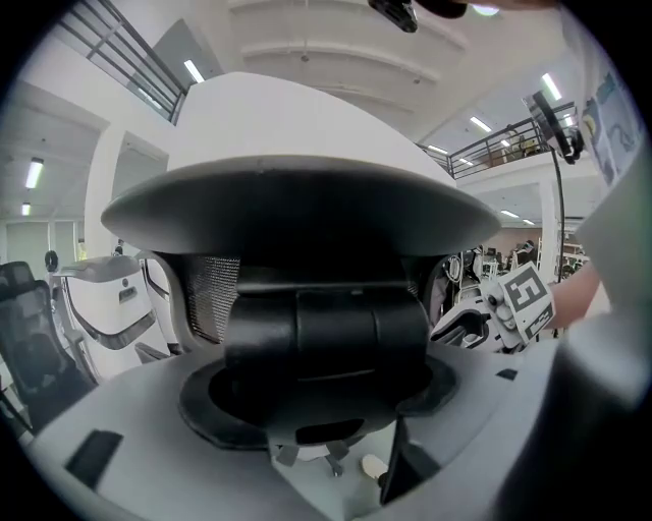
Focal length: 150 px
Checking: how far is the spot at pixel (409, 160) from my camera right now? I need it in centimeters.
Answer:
Close to 158 cm.
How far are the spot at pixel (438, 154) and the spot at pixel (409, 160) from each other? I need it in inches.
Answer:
I'd say 130 in.
